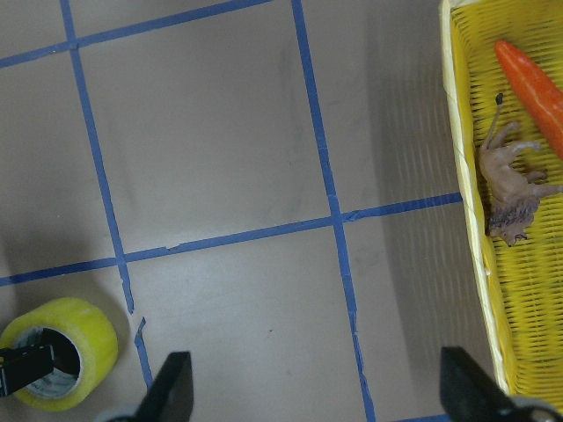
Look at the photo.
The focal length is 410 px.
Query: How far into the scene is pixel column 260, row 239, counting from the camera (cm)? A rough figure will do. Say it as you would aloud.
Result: forty-four centimetres
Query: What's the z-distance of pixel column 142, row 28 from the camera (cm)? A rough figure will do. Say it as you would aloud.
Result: forty-three centimetres
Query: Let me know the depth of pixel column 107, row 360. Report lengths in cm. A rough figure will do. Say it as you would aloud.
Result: forty-five centimetres
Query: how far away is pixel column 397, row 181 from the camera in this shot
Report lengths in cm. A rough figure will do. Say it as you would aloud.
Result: forty-two centimetres
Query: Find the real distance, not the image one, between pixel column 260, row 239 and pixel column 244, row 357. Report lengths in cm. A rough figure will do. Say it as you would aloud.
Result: fourteen centimetres
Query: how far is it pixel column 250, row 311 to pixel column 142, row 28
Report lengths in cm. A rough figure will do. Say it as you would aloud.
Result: thirty-two centimetres
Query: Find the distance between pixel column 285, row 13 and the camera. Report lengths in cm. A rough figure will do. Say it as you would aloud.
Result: forty-one centimetres
